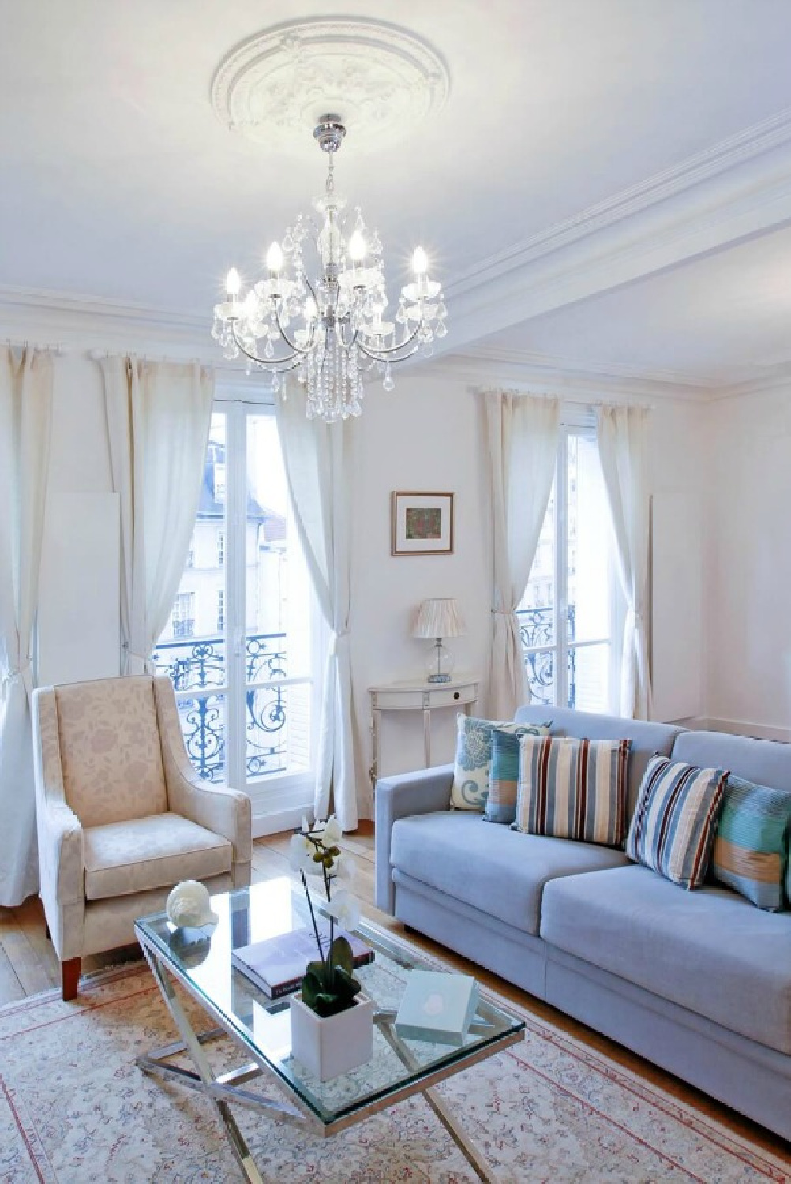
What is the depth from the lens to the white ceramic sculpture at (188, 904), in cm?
246.7
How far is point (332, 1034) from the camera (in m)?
1.943
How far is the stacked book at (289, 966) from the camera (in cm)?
238.7
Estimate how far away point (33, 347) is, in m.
4.012
